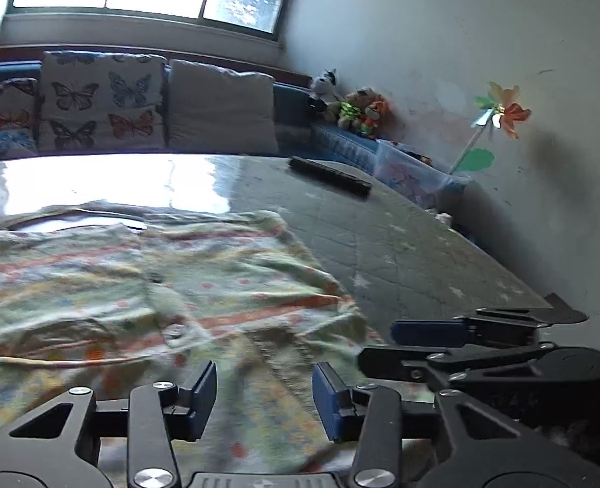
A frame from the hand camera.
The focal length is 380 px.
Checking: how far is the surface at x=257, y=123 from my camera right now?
Approx. 1.903 m
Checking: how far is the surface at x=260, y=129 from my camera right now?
Approx. 1.916 m
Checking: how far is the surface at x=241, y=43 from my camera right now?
Approx. 2.478 m
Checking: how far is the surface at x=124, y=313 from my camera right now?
Approx. 0.249 m
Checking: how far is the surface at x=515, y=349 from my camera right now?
Approx. 0.165 m
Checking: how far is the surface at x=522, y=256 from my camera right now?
Approx. 1.449 m
